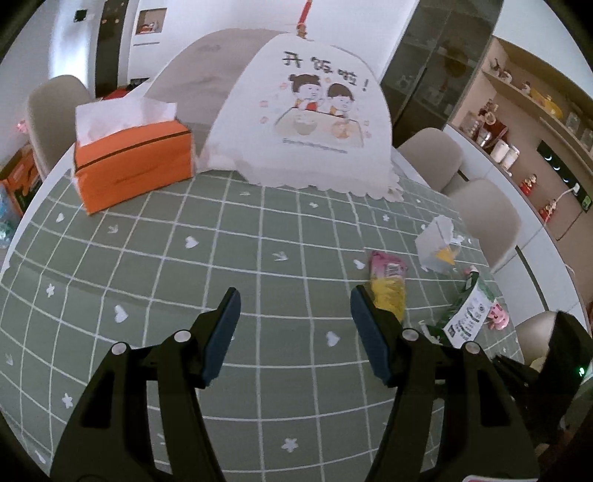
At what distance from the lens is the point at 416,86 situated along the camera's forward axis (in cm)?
120.6

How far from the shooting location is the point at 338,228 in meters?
0.31

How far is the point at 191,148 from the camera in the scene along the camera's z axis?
0.816 ft

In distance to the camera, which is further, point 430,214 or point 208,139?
point 430,214

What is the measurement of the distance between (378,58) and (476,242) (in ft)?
5.89

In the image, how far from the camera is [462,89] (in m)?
0.87

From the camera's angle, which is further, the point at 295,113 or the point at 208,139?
the point at 295,113

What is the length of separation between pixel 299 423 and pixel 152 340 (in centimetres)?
14.2

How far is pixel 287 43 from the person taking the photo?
0.925ft

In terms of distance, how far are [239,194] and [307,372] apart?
22.8 centimetres

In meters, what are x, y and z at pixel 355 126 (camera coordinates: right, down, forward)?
(0.108, -0.196, 0.360)

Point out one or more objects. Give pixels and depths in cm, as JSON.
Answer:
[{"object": "orange tissue box", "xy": [133, 167], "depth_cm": 20.3}, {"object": "round table", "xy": [156, 267], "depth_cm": 19.3}, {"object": "big white food cover", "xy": [315, 122], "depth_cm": 33.2}]

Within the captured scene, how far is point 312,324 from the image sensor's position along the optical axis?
0.21 m

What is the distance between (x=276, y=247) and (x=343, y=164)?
20.9cm

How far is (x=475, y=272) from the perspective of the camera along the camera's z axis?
26.8 cm

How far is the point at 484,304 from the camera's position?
0.24m

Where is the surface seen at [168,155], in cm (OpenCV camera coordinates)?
(-15.1, -9.8, 22.9)

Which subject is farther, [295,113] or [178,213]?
[295,113]
